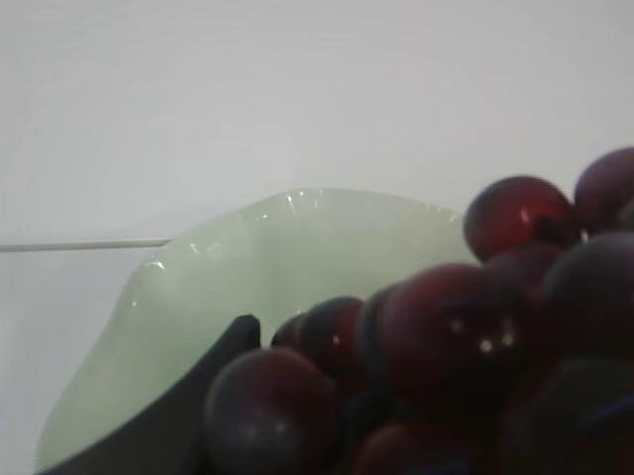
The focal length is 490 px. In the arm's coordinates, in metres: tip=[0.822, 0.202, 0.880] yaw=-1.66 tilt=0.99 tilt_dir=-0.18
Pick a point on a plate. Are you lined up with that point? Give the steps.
Plate: at (249, 268)
Spot straight below the gripper: (287, 447)
Error right in the image ≈ -0.023 m
Error up in the image ≈ 0.067 m
Image right, in the arm's axes = (cos(yaw), sin(yaw)) = (cos(-1.66), sin(-1.66)) = (-0.089, -0.996)
Image up, in the arm's axes = (-sin(yaw), cos(yaw)) = (0.996, -0.089)
Move = error right · image right + error up · image up = -0.023 · (-0.089, -0.996) + 0.067 · (0.996, -0.089) = (0.069, 0.017) m
New position = tip + move = (0.822, 0.202) + (0.069, 0.017) = (0.891, 0.219) m
Distance to move = √(0.069² + 0.017²) = 0.071 m
Lined up (within 0.02 m)? 0.071 ≥ 0.02, so no
